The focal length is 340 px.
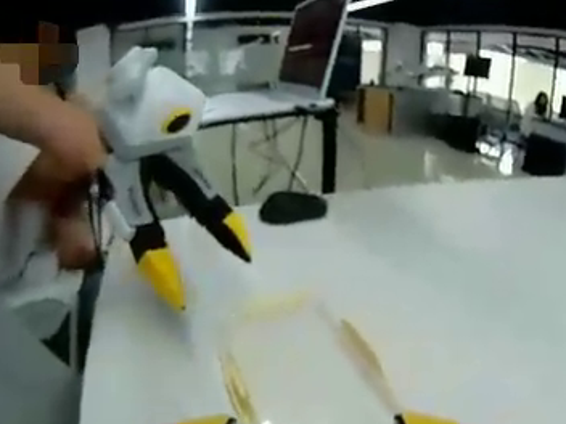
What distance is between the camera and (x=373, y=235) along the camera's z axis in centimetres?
45.5

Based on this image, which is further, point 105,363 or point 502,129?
point 502,129

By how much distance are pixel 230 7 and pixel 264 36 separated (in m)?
0.759

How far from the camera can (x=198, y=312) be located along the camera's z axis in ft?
1.042

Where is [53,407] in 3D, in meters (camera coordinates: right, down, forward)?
(-0.211, 0.163, 0.215)

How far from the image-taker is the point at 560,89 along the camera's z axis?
373.1 cm

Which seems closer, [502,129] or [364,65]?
[502,129]

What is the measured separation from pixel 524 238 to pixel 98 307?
0.599 meters

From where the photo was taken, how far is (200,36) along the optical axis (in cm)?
485.7

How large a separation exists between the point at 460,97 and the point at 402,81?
0.945 meters

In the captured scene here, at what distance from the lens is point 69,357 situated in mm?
492

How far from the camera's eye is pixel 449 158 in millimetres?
3780

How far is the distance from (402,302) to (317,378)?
5.11 inches

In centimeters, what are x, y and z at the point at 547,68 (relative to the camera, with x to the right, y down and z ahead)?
(402.7, -247.3, 381.3)

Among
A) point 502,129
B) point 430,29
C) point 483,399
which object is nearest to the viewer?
point 483,399

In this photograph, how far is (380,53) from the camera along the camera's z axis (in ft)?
16.695

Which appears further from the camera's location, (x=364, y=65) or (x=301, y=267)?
(x=364, y=65)

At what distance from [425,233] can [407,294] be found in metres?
0.154

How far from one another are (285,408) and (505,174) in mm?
4076

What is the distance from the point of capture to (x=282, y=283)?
0.358 meters

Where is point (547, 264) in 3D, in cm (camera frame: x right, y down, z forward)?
(36.9, 6.1, 36.8)

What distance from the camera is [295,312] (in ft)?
1.032

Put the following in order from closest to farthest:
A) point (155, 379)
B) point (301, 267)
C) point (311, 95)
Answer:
point (155, 379) < point (301, 267) < point (311, 95)
